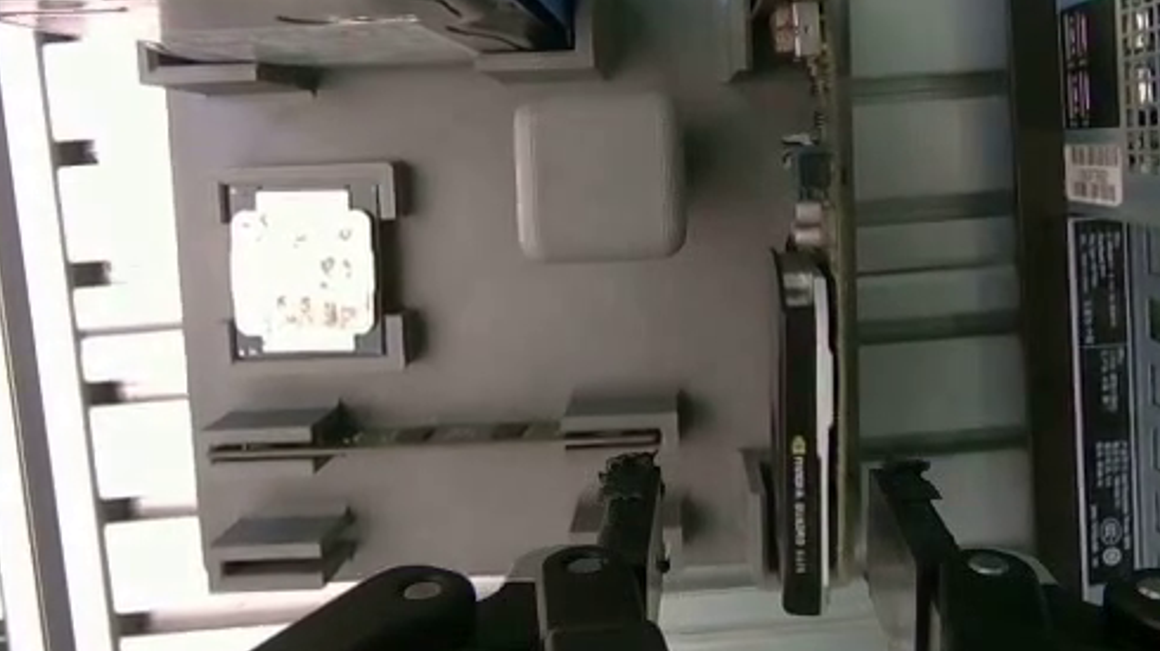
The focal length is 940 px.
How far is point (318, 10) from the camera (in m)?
0.179
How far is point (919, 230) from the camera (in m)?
0.308
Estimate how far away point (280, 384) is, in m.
0.296
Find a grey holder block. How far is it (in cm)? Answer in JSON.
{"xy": [268, 552], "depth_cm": 28.1}
